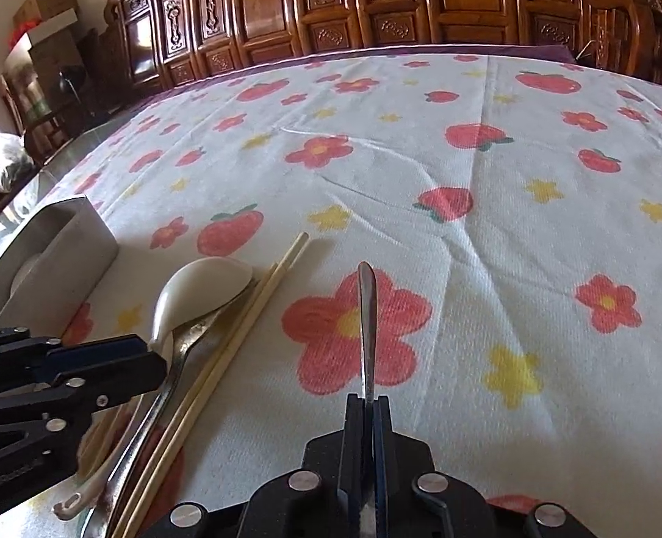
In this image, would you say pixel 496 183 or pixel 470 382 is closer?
pixel 470 382

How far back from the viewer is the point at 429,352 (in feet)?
0.488

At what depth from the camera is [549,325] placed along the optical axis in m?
0.142

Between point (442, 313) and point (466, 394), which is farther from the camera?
point (442, 313)

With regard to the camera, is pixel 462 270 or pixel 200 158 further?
pixel 200 158

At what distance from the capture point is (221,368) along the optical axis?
0.544 feet

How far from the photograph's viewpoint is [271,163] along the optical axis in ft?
1.003

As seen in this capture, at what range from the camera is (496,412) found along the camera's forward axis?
12.3 centimetres

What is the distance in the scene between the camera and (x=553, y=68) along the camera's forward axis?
0.382 m

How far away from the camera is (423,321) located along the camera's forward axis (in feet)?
0.525

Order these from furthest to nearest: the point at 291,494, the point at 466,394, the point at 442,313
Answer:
the point at 442,313 > the point at 466,394 > the point at 291,494

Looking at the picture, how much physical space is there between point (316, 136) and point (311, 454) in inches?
11.36

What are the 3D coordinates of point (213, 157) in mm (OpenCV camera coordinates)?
(-118, -113, 353)

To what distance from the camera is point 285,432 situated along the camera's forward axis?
0.139 metres

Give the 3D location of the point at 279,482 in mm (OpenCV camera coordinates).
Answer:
(-13, 47, 74)

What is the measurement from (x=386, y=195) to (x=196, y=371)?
15.2 centimetres

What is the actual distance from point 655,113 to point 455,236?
0.335 metres

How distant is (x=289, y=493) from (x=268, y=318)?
11.9 centimetres

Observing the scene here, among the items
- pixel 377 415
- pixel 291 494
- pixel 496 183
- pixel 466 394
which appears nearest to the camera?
pixel 291 494

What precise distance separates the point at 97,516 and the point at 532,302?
23.0cm

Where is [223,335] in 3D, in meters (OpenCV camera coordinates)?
(-0.055, 0.032, 0.182)

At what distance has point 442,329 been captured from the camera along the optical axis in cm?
15.5

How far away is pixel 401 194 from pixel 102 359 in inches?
7.52
